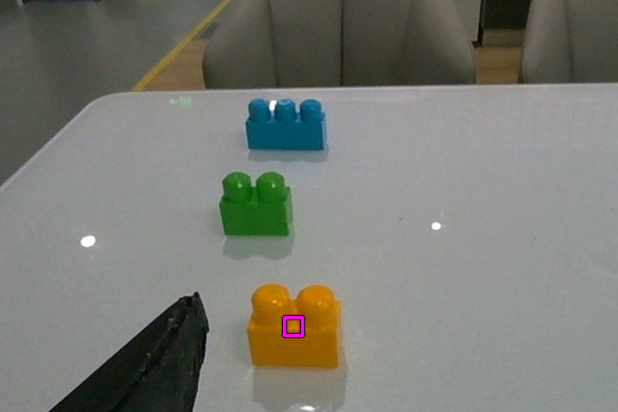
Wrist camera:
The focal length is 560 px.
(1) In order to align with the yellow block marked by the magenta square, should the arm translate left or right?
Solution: Left.
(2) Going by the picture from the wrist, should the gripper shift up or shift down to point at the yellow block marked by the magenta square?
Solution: Down.
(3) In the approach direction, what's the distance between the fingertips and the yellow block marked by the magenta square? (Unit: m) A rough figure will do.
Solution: 0.20 m.
